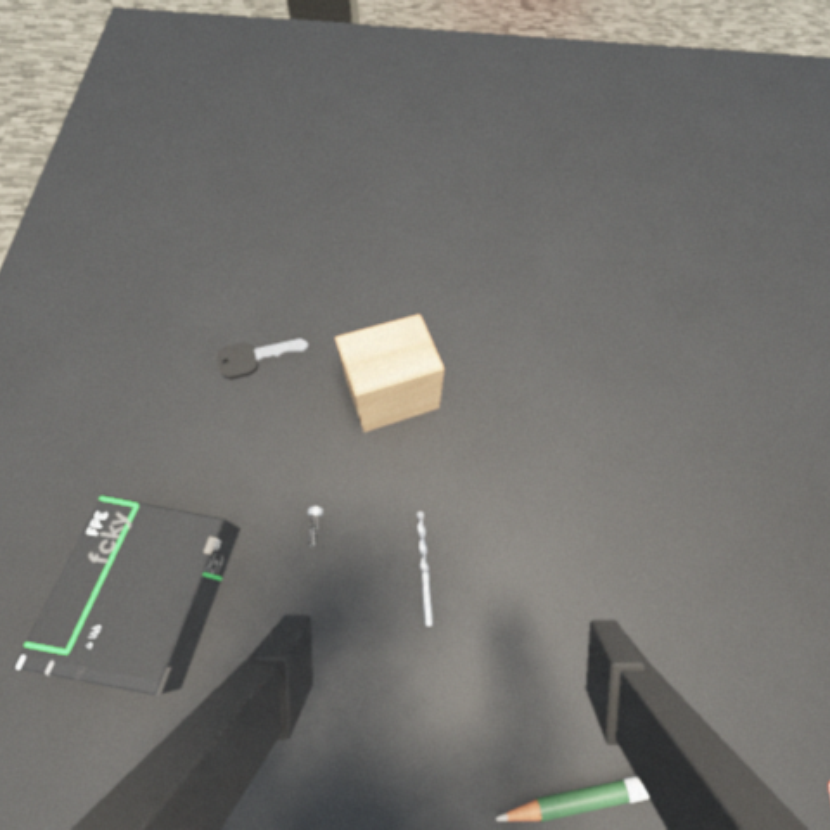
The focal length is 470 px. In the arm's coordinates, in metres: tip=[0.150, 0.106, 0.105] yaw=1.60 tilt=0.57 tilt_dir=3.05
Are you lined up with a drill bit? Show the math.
Drill bit: at (424, 573)
Spot straight below the gripper: (431, 642)
Gap right in the picture ≈ -0.005 m
Gap up in the picture ≈ 0.031 m
Picture right, in the arm's axes = (cos(yaw), sin(yaw)) = (cos(1.60), sin(1.60)) = (-0.029, 1.000)
Picture up, in the arm's axes = (-sin(yaw), cos(yaw)) = (-1.000, -0.029)
Move = gap right × picture right + gap up × picture up = -0.005 × (-0.029, 1.000) + 0.031 × (-1.000, -0.029) = (-0.031, -0.006) m
Target = tip + move = (0.150, 0.106) + (-0.031, -0.006) = (0.119, 0.100) m
Distance to move = √((-0.031)² + (-0.006)²) = 0.032 m
Lined up (within 0.02 m)? 0.032 ≥ 0.02, so no
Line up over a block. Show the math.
Block: at (391, 370)
Spot straight below the gripper: (431, 642)
Gap right in the picture ≈ -0.026 m
Gap up in the picture ≈ 0.121 m
Picture right, in the arm's axes = (cos(yaw), sin(yaw)) = (cos(1.60), sin(1.60)) = (-0.029, 1.000)
Picture up, in the arm's axes = (-sin(yaw), cos(yaw)) = (-1.000, -0.029)
Move = gap right × picture right + gap up × picture up = -0.026 × (-0.029, 1.000) + 0.121 × (-1.000, -0.029) = (-0.120, -0.030) m
Target = tip + move = (0.150, 0.106) + (-0.120, -0.030) = (0.030, 0.076) m
Distance to move = √((-0.120)² + (-0.030)²) = 0.124 m
Already lined up (within 0.02 m)? 0.124 ≥ 0.02, so no
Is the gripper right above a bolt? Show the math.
Bolt: at (313, 526)
Spot straight below the gripper: (431, 642)
Gap right in the picture ≈ -0.063 m
Gap up in the picture ≈ 0.052 m
Picture right, in the arm's axes = (cos(yaw), sin(yaw)) = (cos(1.60), sin(1.60)) = (-0.029, 1.000)
Picture up, in the arm's axes = (-sin(yaw), cos(yaw)) = (-1.000, -0.029)
Move = gap right × picture right + gap up × picture up = -0.063 × (-0.029, 1.000) + 0.052 × (-1.000, -0.029) = (-0.050, -0.065) m
Target = tip + move = (0.150, 0.106) + (-0.050, -0.065) = (0.100, 0.041) m
Distance to move = √((-0.050)² + (-0.065)²) = 0.082 m
Lined up (within 0.02 m)? 0.082 ≥ 0.02, so no
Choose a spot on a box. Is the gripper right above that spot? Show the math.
Box: at (132, 597)
Spot straight below the gripper: (431, 642)
Gap right in the picture ≈ -0.130 m
Gap up in the picture ≈ 0.015 m
Picture right, in the arm's axes = (cos(yaw), sin(yaw)) = (cos(1.60), sin(1.60)) = (-0.029, 1.000)
Picture up, in the arm's axes = (-sin(yaw), cos(yaw)) = (-1.000, -0.029)
Move = gap right × picture right + gap up × picture up = -0.130 × (-0.029, 1.000) + 0.015 × (-1.000, -0.029) = (-0.011, -0.130) m
Target = tip + move = (0.150, 0.106) + (-0.011, -0.130) = (0.139, -0.024) m
Distance to move = √((-0.011)² + (-0.130)²) = 0.130 m
Lined up (within 0.02 m)? 0.130 ≥ 0.02, so no
